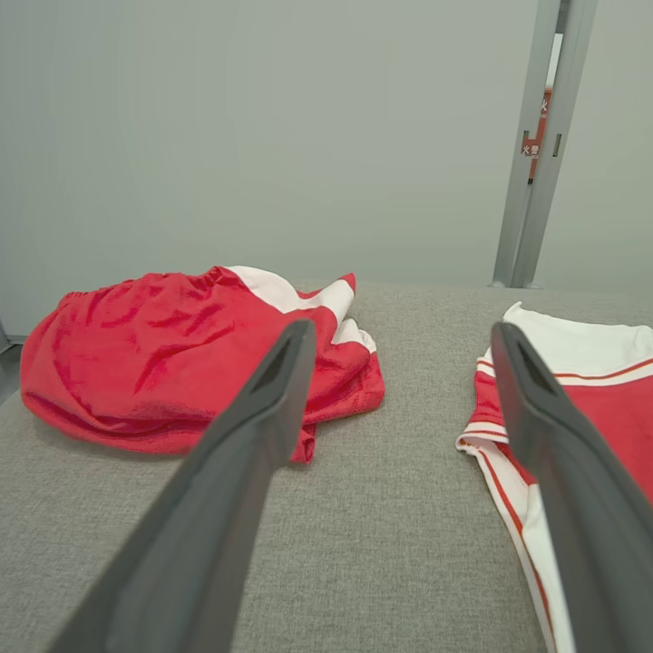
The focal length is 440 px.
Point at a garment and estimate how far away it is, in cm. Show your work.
Pixel: (145, 352)
Endpoints: (23, 349), (380, 371)
Span in the image = sqrt((380 - 23)**2 + (371 - 349)**2) = 358 px
Actual span ~ 26.3 cm
Distance from the camera = focal length * actual span / span in the image = 440 * 26.3 / 358 = 32.3 cm
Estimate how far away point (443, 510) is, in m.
0.24
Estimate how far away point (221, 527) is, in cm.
6.3
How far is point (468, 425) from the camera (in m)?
0.28
